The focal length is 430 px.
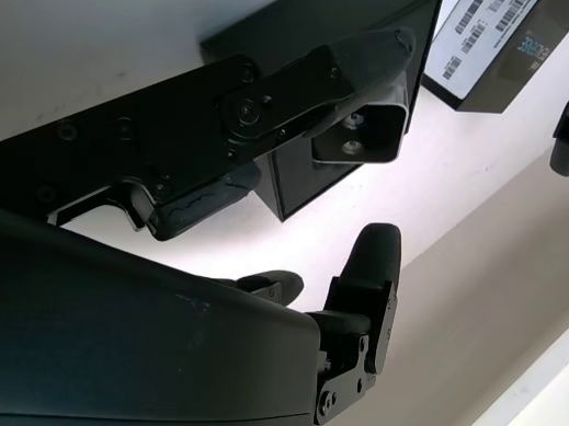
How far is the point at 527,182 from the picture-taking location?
789mm

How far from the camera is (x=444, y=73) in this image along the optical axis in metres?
0.259

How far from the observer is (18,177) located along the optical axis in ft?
0.230

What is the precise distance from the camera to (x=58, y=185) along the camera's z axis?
7.3 centimetres

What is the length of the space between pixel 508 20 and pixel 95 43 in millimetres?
212

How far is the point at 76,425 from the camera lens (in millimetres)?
54

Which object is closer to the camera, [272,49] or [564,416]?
[272,49]

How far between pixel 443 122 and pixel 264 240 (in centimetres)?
18.4

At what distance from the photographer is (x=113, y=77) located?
14.3 centimetres

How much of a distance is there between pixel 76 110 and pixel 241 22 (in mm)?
65

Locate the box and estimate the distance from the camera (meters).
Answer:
(308,34), 0.147 meters

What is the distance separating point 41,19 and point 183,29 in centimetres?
4.5

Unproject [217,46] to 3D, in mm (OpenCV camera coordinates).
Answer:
(-24, -59, 151)

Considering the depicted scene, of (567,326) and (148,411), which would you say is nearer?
(148,411)

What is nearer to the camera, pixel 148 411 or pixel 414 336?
pixel 148 411

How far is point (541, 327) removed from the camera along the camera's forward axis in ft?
2.343

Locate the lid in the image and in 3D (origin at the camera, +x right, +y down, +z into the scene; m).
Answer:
(511, 6), at (0.123, -0.112, 0.228)

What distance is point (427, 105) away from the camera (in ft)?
1.020

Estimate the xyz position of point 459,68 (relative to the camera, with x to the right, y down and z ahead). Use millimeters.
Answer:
(104, -86, 253)
